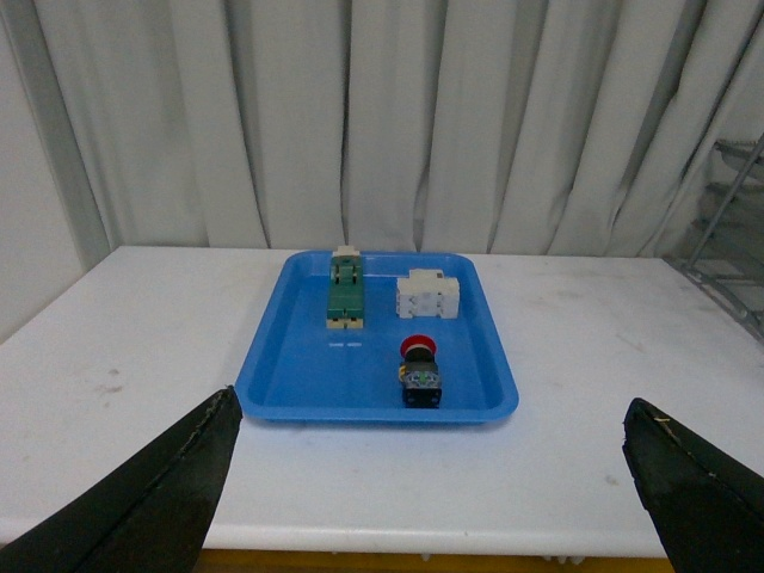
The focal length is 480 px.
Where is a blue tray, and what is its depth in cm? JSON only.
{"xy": [308, 370], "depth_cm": 50.8}
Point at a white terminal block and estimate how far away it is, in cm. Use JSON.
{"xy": [425, 293], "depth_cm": 58.0}
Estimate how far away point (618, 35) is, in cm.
56.9
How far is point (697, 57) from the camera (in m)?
0.58
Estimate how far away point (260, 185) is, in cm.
69.3
